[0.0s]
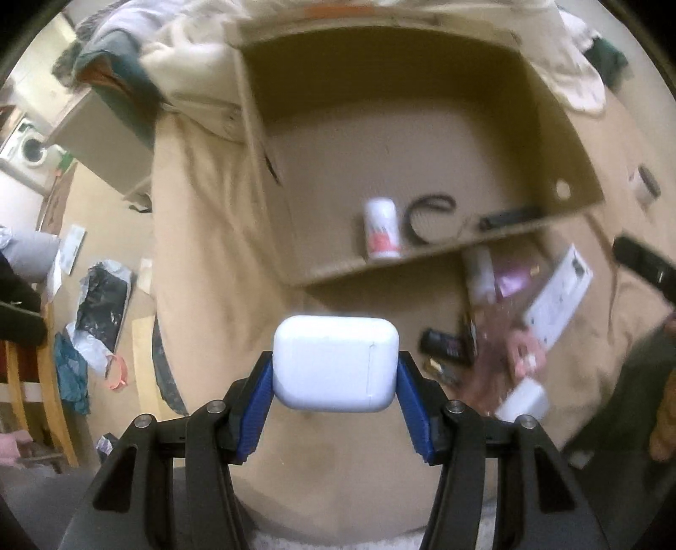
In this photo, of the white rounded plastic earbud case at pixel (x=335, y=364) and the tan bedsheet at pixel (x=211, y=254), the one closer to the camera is the white rounded plastic earbud case.
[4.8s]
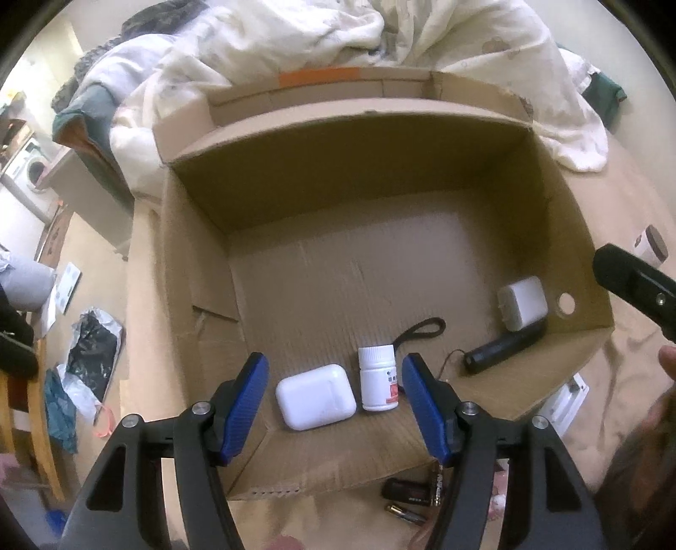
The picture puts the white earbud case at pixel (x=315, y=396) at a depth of 17.4 cm.
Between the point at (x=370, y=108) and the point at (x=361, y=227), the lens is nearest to the point at (x=370, y=108).
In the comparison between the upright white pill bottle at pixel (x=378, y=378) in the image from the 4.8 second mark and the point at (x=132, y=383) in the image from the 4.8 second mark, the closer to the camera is the upright white pill bottle at pixel (x=378, y=378) in the image from the 4.8 second mark.
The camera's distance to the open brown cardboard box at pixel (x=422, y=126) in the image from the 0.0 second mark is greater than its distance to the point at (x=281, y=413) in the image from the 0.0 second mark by 3.8 cm.
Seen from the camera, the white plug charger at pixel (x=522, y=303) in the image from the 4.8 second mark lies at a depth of 18.8 cm.
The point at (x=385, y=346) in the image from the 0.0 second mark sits 10.2 cm from the camera.
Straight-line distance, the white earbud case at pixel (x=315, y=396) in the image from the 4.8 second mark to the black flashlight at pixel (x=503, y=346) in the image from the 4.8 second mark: 16.2 cm.
